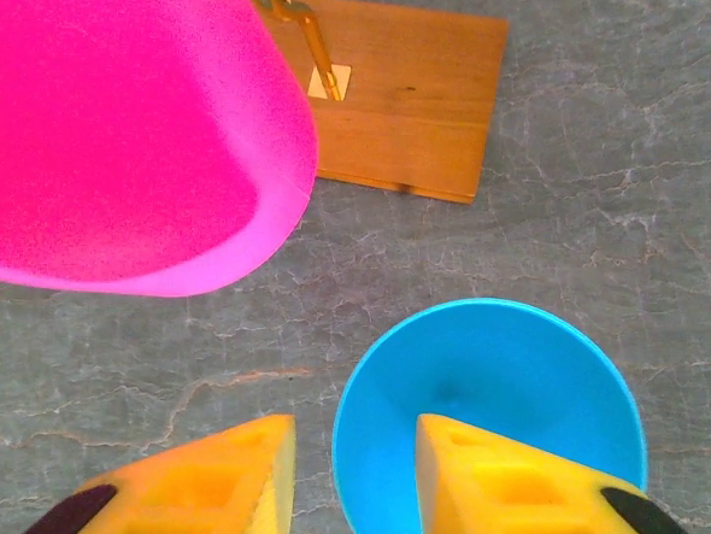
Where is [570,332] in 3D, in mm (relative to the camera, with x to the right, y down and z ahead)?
(60, 18, 131)

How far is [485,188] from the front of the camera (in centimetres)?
30.5

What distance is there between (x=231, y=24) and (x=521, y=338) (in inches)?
4.66

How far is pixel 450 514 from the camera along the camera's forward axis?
6.5 cm

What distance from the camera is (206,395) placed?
30.7 cm

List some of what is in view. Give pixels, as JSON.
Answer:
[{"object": "bowl", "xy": [489, 397]}, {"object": "pink glass", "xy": [122, 131]}]

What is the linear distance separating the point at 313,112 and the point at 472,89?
4.02 inches

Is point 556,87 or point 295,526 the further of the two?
point 556,87

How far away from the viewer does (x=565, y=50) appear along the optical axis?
313 millimetres

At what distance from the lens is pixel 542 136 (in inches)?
12.05

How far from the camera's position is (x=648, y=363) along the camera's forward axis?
28.0 cm

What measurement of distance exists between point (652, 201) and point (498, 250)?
10.1cm

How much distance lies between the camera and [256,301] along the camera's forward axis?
1.022 feet

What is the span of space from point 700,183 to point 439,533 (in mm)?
313

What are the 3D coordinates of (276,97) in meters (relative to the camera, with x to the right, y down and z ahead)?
(-0.017, -0.037, 0.102)

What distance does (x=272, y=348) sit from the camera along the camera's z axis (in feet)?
1.004

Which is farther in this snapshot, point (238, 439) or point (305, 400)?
point (305, 400)

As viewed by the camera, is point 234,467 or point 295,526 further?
point 295,526
